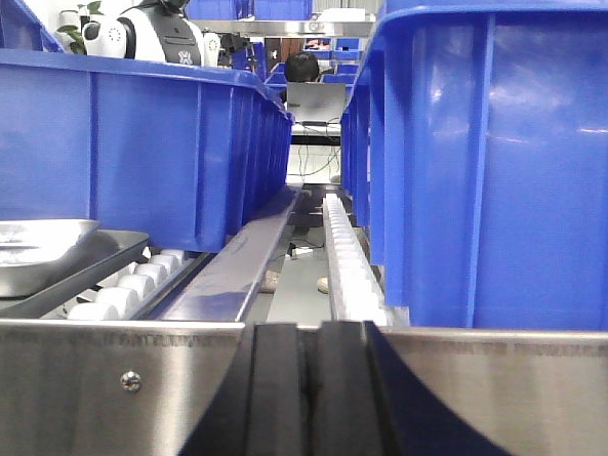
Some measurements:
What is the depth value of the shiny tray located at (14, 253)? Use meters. 0.397
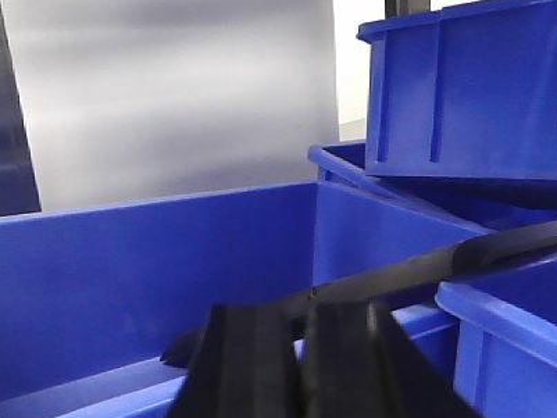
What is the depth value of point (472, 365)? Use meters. 0.454
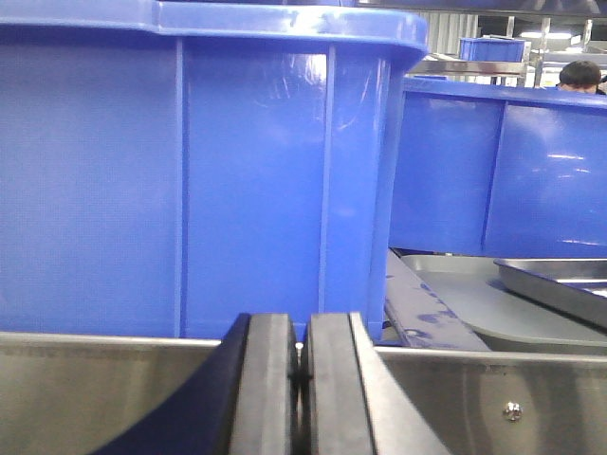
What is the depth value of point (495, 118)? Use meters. 0.482
